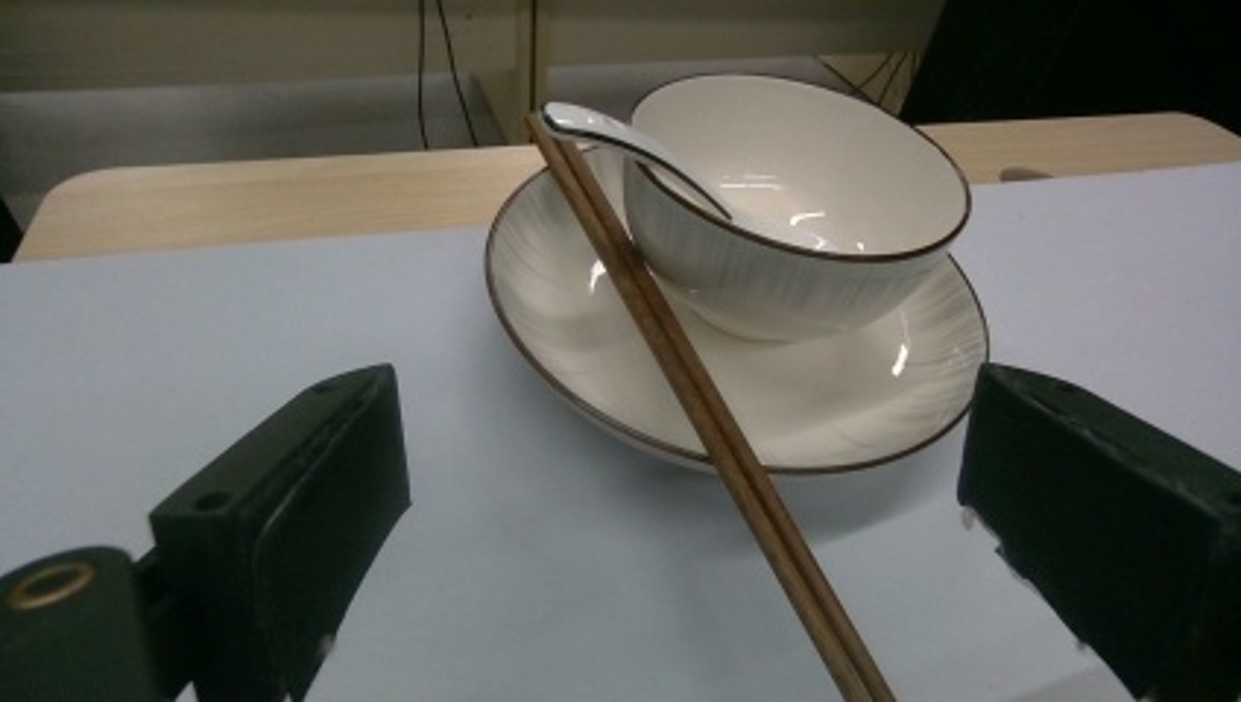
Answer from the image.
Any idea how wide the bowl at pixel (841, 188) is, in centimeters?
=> 10.6
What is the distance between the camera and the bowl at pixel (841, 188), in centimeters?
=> 23.9
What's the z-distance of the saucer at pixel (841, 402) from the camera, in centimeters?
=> 22.1
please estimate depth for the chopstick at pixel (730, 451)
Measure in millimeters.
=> 166
